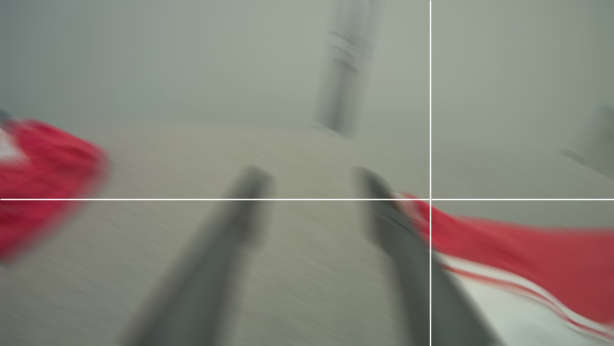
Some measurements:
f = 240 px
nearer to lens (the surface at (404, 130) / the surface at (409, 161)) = surface at (409, 161)
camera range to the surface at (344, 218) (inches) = 9.7
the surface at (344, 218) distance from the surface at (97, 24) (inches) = 30.2
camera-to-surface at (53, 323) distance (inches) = 5.7
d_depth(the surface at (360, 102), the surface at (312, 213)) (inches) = 17.9
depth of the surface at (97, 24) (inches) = 22.1
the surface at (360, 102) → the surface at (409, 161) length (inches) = 15.2
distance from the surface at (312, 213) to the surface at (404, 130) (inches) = 24.6
